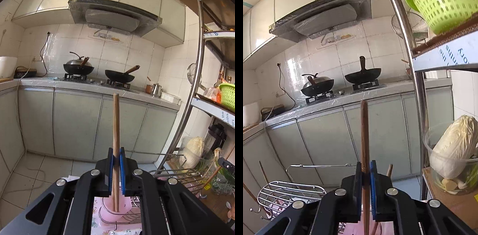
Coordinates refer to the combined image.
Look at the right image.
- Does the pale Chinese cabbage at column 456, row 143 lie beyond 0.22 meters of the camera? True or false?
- true
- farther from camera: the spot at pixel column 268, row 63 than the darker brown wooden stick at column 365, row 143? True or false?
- true
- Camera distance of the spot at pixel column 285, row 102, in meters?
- 1.549 meters
